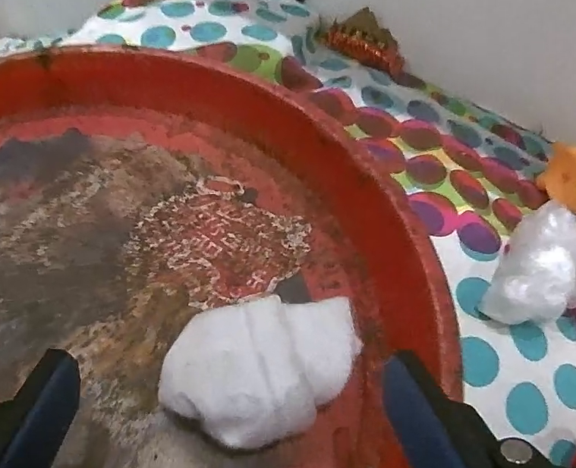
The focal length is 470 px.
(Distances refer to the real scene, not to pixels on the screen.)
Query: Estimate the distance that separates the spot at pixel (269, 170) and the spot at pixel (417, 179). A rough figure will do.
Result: 88mm
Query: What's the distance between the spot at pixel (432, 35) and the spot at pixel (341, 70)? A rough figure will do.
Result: 82mm
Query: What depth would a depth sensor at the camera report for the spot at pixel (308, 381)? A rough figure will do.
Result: 146mm
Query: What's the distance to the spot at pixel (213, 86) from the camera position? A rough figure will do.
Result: 246mm
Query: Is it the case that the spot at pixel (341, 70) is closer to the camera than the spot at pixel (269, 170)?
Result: No
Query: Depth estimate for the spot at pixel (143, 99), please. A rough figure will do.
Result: 259mm
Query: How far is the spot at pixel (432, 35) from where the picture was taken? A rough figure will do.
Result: 327mm
